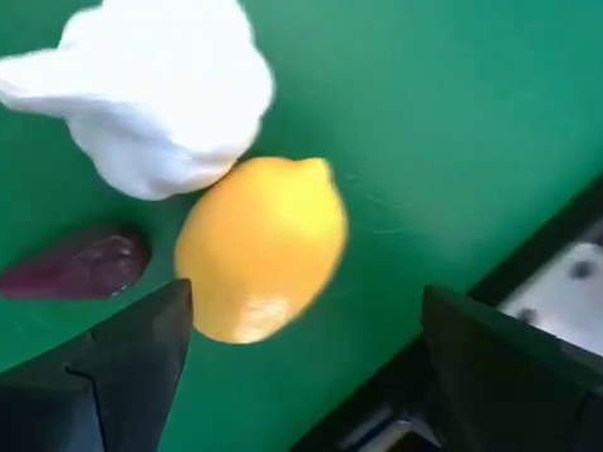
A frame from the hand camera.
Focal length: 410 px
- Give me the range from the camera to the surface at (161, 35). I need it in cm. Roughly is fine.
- Maybe 9 centimeters.
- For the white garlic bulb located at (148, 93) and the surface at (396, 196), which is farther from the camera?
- The surface at (396, 196) lies farther out.
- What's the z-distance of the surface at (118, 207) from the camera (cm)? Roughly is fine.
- The camera is 14 centimeters from the surface at (118, 207).
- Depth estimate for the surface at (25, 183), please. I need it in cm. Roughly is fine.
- The camera is 13 centimeters from the surface at (25, 183).
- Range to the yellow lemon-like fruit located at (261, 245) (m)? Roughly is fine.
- Estimated at 0.11 meters.
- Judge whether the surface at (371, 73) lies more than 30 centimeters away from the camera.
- No
